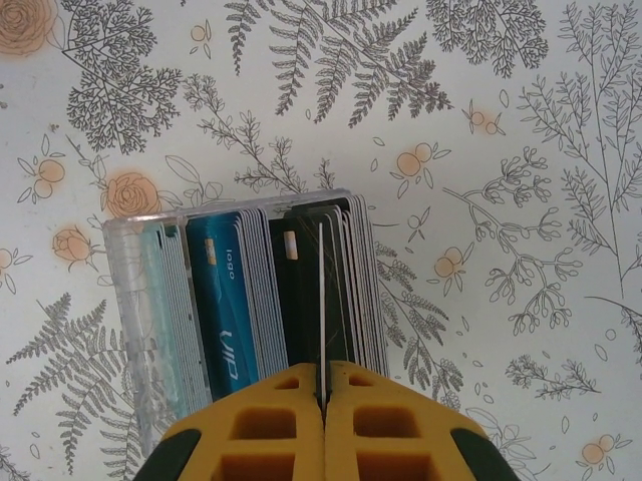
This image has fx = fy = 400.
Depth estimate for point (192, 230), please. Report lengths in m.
0.161 metres.

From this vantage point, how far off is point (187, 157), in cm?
20.2 centimetres.

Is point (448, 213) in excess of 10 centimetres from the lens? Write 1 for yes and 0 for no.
1

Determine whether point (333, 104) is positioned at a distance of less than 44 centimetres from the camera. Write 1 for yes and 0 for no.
1

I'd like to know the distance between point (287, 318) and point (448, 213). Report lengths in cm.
11.0 centimetres.

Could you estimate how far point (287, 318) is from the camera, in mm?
149 millimetres.

